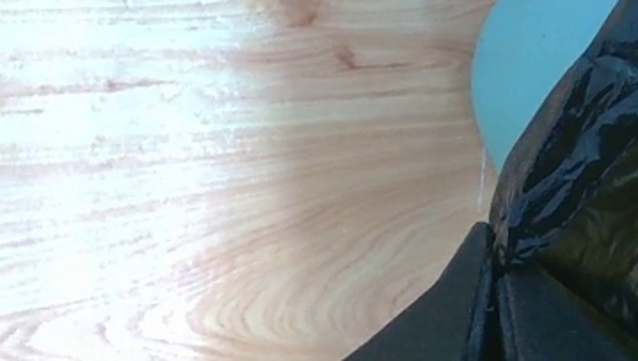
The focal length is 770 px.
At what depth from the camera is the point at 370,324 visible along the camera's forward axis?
0.948 feet

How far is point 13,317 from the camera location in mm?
278

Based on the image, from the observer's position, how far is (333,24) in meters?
0.270

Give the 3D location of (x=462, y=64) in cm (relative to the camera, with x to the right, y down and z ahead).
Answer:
(5.3, -4.2, 27.7)

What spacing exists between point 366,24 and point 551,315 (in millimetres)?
191

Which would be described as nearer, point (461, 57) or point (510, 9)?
point (510, 9)

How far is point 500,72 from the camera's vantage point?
256 mm

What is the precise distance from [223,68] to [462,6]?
0.086m

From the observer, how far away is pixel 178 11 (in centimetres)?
26.6

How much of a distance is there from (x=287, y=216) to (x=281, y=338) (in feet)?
0.146

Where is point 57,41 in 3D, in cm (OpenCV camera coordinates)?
(-8.0, -4.4, 26.4)

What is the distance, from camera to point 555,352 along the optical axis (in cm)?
8.2

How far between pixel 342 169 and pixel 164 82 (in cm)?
6.5

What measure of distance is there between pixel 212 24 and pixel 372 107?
0.060 meters

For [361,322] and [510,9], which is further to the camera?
[361,322]

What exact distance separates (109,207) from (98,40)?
55 mm

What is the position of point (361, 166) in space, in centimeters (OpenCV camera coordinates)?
(1.6, -0.5, 27.9)

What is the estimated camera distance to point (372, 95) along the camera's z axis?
0.902 feet

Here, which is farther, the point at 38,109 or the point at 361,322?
the point at 361,322

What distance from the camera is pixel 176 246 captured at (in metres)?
0.278

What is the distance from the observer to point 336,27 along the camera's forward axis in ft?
0.887
